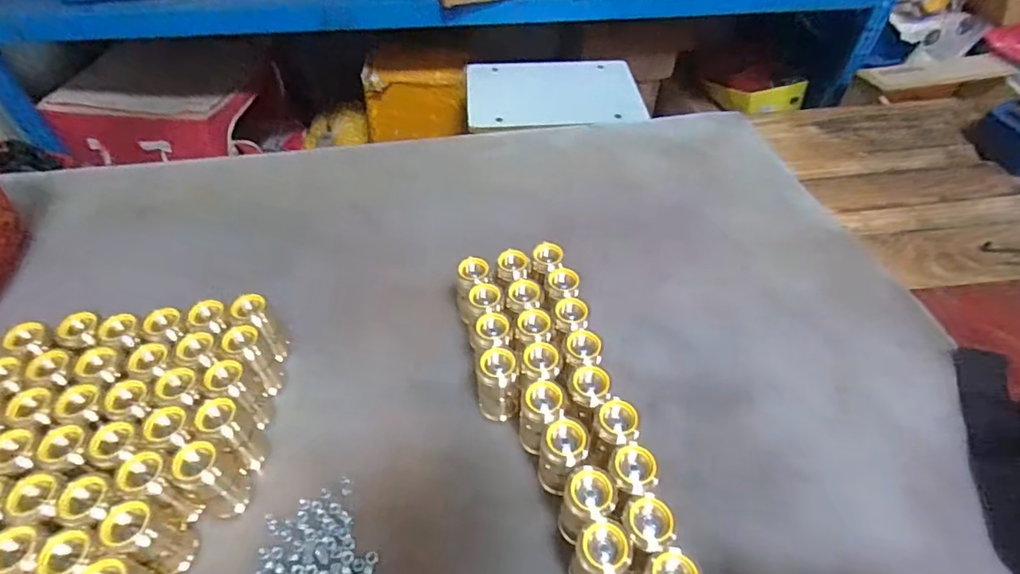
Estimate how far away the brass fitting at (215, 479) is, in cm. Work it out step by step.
Edges: (178, 449), (247, 506)
True size ~ 6.2 cm
Apparent size = sqrt((247 - 178)**2 + (506 - 449)**2) = 89 px
Focal length ~ 530 px
Distance from the camera = focal length * true size / apparent size = 530 * 6.2 / 89 = 36.9 cm
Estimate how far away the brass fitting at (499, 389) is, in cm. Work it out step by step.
Edges: (497, 347), (497, 421)
True size ~ 5.8 cm
Apparent size = 421 - 347 = 74 px
Distance from the camera = focal length * true size / apparent size = 530 * 5.8 / 74 = 41.5 cm
